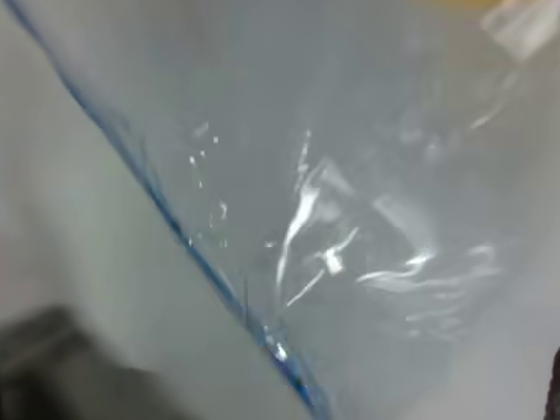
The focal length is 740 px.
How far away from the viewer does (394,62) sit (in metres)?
0.27

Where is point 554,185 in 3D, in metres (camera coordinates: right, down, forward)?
(0.082, -0.007, 0.229)

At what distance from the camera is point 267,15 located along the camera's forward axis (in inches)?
12.14

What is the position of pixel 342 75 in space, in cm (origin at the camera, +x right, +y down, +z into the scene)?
(2.4, -5.2, 29.0)

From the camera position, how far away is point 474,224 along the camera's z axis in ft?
0.86

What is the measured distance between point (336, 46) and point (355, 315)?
117 mm

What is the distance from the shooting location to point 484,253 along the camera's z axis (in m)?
0.26

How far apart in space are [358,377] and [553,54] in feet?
0.59

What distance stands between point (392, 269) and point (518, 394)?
0.214ft

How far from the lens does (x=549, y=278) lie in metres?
0.24

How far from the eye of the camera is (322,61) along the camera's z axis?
29.4 centimetres

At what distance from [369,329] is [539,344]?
8.6cm

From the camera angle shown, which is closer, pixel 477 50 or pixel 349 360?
pixel 477 50

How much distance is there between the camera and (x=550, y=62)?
0.710ft

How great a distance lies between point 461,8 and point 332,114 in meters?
0.08

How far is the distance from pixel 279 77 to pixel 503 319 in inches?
5.18

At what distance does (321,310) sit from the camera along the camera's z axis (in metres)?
0.34

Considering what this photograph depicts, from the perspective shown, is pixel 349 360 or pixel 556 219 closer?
pixel 556 219

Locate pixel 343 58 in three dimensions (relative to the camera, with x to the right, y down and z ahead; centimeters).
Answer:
(2.4, -5.8, 28.6)

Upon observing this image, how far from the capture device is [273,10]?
0.30m

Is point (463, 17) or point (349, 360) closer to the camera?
point (463, 17)
